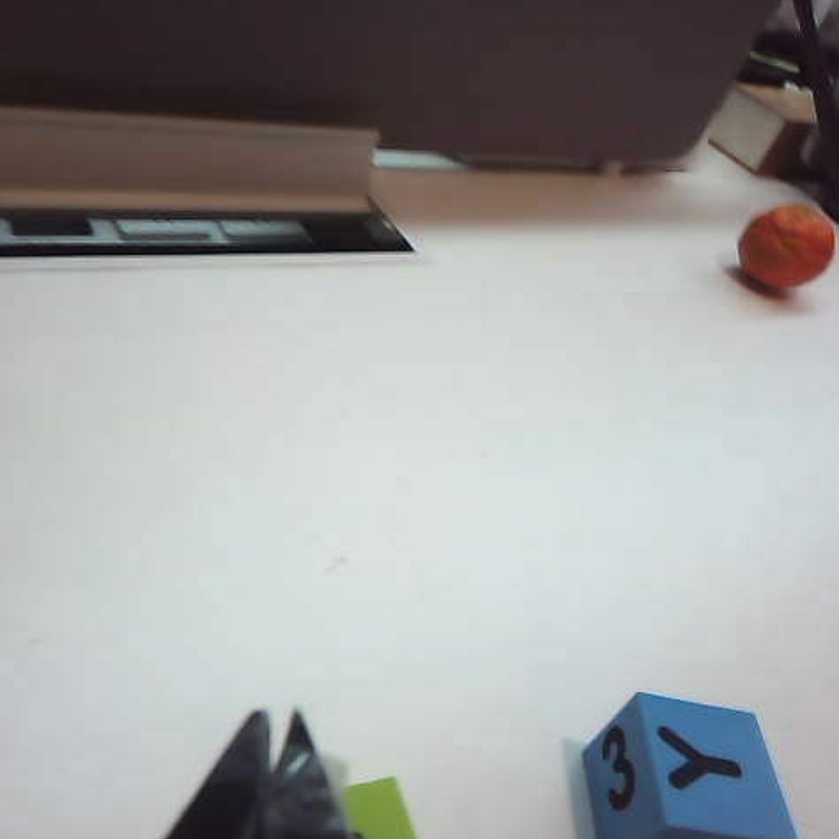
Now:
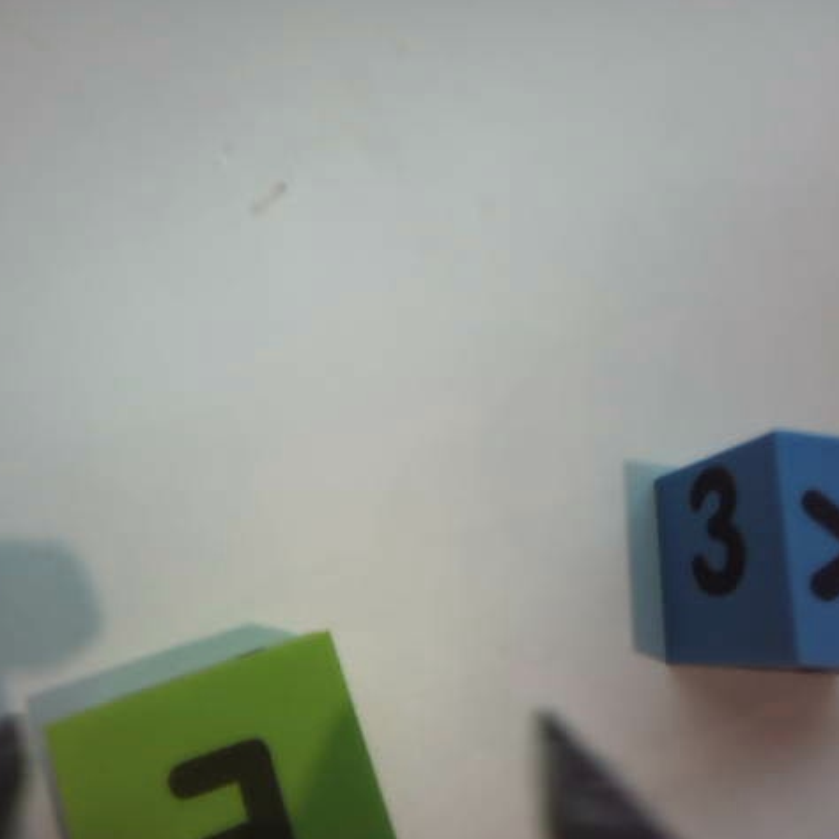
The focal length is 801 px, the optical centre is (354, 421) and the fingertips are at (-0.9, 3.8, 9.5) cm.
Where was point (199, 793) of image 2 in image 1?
out of view
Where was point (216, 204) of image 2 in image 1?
[306, 567]
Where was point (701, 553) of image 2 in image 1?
[611, 786]
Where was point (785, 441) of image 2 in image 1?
[644, 697]
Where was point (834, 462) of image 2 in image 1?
[674, 712]
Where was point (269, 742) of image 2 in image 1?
[363, 834]
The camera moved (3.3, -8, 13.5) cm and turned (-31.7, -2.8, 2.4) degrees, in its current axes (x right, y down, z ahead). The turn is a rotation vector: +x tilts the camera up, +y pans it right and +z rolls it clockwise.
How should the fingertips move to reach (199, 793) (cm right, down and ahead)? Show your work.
Same point in image 1: out of view, so can't triangulate
Depth ≈ 13.6 cm
Right of the camera = (x − centre x) × depth ÷ focal length = (199 − 354) × 13.6 ÷ 801 = -2.6 cm
Down from the camera = (y − centre y) × depth ÷ focal length = (793 − 421) × 13.6 ÷ 801 = 6.3 cm
From the fingertips = (right, down, depth) − fingertips = (-2.6, 6.3, 13.6) − (-0.9, 3.8, 9.5) = (-1.7, 2.5, 4.1) cm
Is that point where the fingertips would close? no
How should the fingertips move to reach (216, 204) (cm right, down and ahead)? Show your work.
Same point in image 1: (306, 567)
Lens distortion: small
With the camera's turn undone = (306, 567) rotated by (31.7, 2.8, -2.4) degrees = (341, 109)
Parallax in x = 341 − 216 = 125 px
Pixels from centre = 341 − 354 = -13 px
Depth = (focal length × move right − pixels from centre × move ahead) ÷ parallax = (801 × 3.3 − (-13) × 13.5) ÷ 125 = (2643.3 − (-175.5)) ÷ 125 = 2818.8 ÷ 125 = 22.6 cm
Right of the camera = (x − centre x) × depth ÷ focal length = (216 − 354) × 22.6 ÷ 801 = -3.9 cm
Down from the camera = (y − centre y) × depth ÷ focal length = (204 − 421) × 22.6 ÷ 801 = -6.1 cm
From the fingertips = (right, down, depth) − fingertips = (-3.9, -6.1, 22.6) − (-0.9, 3.8, 9.5) = (-3.0, -9.9, 13.1) cm
Is that point where the fingertips would close? no
